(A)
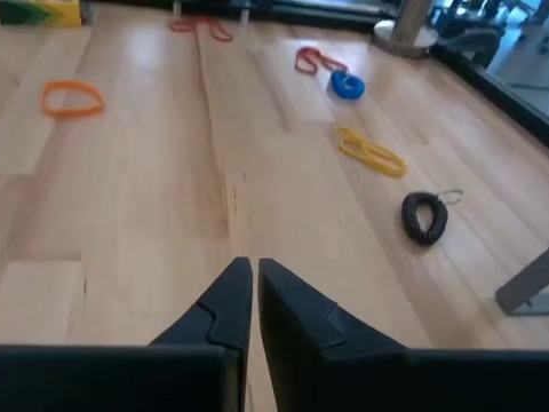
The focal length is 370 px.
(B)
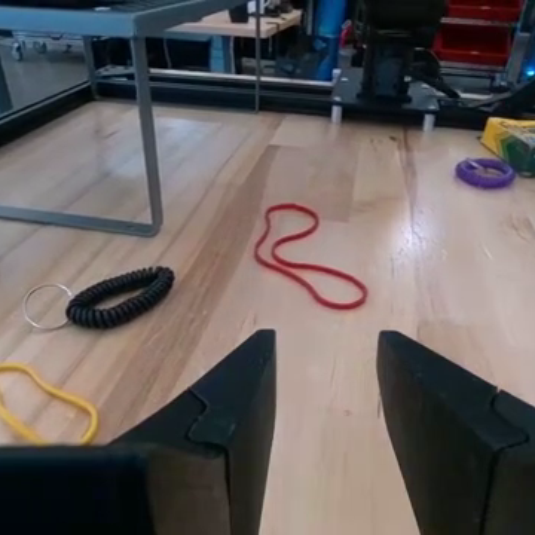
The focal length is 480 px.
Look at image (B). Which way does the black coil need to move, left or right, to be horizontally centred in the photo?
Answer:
Right
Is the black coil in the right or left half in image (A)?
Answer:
Right
